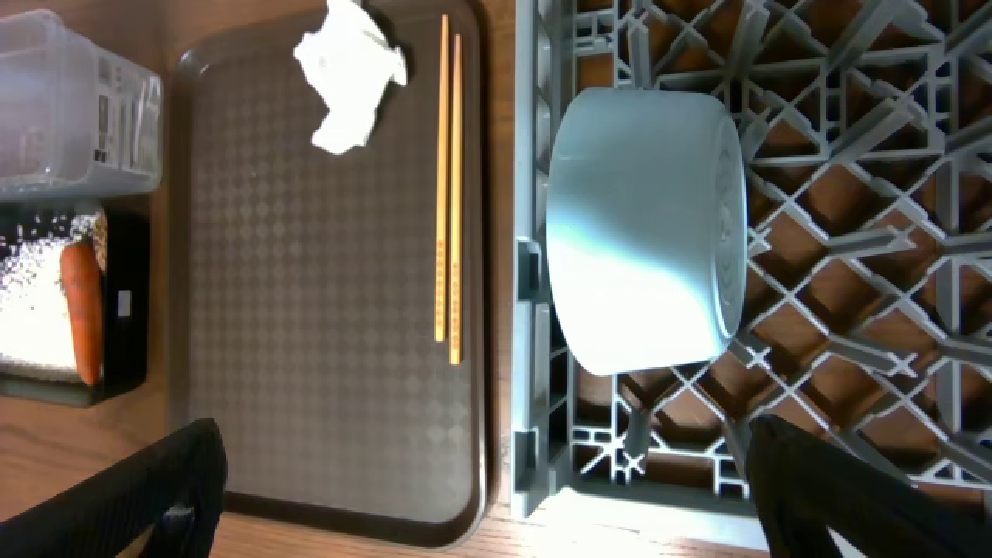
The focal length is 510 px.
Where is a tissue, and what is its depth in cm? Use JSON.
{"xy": [349, 61], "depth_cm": 37.9}
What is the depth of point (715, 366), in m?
0.310
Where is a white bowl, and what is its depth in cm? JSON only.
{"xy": [645, 188], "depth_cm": 15.6}
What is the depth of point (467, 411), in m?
0.361
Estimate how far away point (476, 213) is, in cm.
35.8
